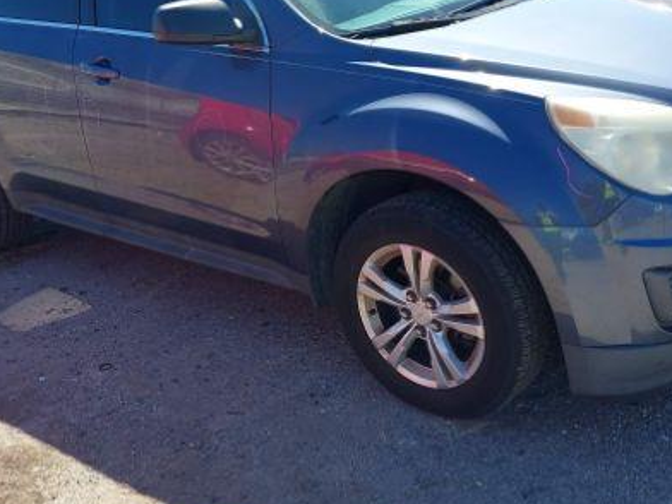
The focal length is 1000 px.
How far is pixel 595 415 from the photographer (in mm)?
3447

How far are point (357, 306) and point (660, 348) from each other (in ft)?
3.51

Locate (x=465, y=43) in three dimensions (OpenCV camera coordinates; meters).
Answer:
(0.44, -0.71, 3.37)

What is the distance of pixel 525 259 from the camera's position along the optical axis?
10.3 feet

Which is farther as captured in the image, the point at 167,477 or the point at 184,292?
the point at 184,292

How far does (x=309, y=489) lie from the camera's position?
326 centimetres

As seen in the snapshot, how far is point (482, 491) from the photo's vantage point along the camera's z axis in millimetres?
3140

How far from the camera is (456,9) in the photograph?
3.84 m

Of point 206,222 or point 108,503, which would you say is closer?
point 108,503

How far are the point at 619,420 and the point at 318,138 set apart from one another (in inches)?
55.3

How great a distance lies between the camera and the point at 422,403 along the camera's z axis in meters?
3.52

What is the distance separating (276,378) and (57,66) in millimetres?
1749

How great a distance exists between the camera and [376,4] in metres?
3.82

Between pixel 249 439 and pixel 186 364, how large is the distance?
684mm

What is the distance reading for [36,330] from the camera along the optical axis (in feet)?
15.2

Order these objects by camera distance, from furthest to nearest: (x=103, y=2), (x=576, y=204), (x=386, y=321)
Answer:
(x=103, y=2) > (x=386, y=321) > (x=576, y=204)

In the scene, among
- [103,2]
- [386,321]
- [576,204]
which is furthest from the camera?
[103,2]

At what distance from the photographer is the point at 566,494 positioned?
3.09 metres

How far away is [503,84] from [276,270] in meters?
1.25

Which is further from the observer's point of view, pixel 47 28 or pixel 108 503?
pixel 47 28

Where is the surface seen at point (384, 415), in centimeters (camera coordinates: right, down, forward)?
(17, 58, 360)

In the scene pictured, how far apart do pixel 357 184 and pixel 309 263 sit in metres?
0.40

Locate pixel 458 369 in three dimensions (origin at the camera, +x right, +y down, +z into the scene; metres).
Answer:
(0.41, 0.39, 3.38)
